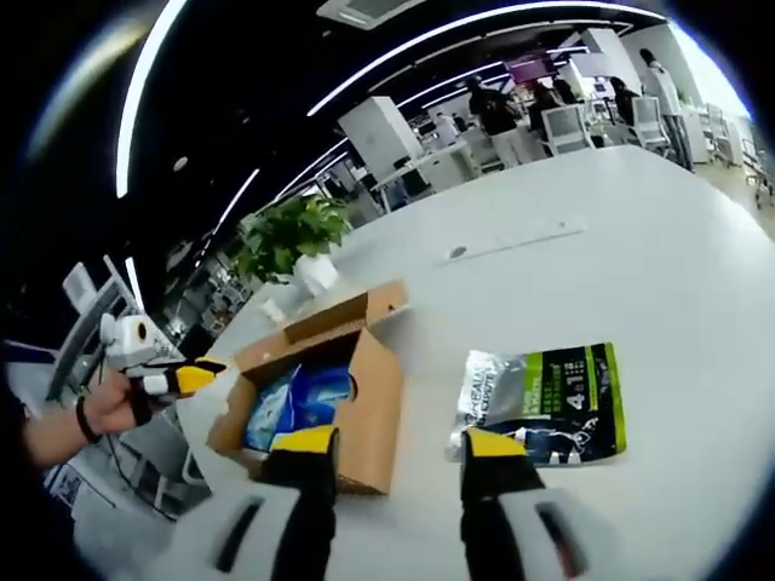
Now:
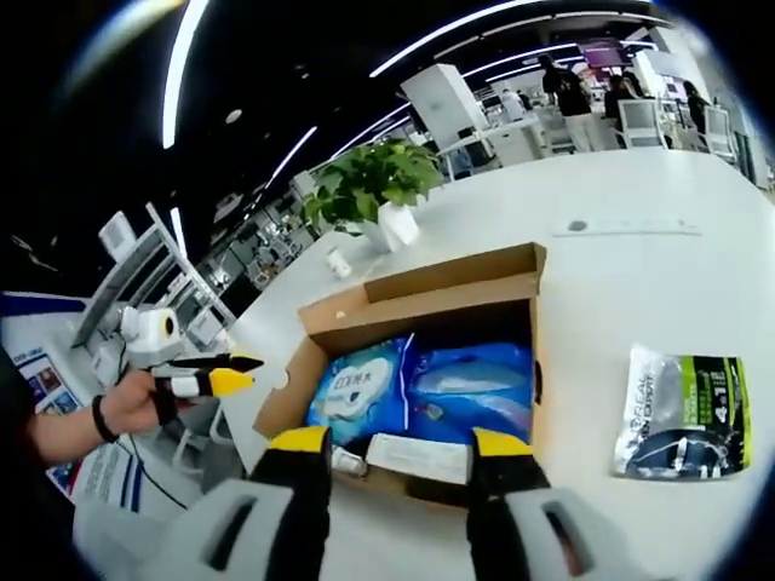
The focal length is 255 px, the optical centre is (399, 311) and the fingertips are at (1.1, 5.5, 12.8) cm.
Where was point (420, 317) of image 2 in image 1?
[301, 352]
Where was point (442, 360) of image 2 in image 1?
[320, 380]
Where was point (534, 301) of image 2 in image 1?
[361, 332]
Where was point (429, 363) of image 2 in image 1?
[312, 384]
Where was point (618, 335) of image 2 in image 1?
[466, 346]
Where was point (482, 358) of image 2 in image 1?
[342, 376]
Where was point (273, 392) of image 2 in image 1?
[218, 417]
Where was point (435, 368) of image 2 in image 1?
[316, 387]
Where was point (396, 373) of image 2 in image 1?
[288, 392]
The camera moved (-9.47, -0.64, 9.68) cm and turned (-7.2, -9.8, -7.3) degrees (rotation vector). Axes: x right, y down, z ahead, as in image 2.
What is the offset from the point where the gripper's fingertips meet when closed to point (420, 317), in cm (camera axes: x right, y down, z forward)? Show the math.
Match in image 1: (301, 352)
Lens distortion: too large to triangulate
Depth ≈ 23.9 cm
Right of the camera = (x - centre x) × depth / focal length = (420 - 399) × 23.9 / 255 = 2.0 cm
Down from the camera = (y - centre y) × depth / focal length = (317 - 311) × 23.9 / 255 = 0.6 cm
Offset = (right, down, depth) - fingertips = (2.0, 0.6, 23.9) - (1.1, 5.5, 12.8) = (0.9, -4.9, 11.1) cm
Would closing now pinch that exact spot? no
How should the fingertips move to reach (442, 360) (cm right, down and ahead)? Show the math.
Match in image 1: (320, 380)
Lens distortion: too large to triangulate
Depth ≈ 21.9 cm
Right of the camera = (x - centre x) × depth / focal length = (442 - 399) × 21.9 / 255 = 3.7 cm
Down from the camera = (y - centre y) × depth / focal length = (360 - 311) × 21.9 / 255 = 4.2 cm
Offset = (right, down, depth) - fingertips = (3.7, 4.2, 21.9) - (1.1, 5.5, 12.8) = (2.6, -1.3, 9.1) cm
Would closing now pinch that exact spot? no
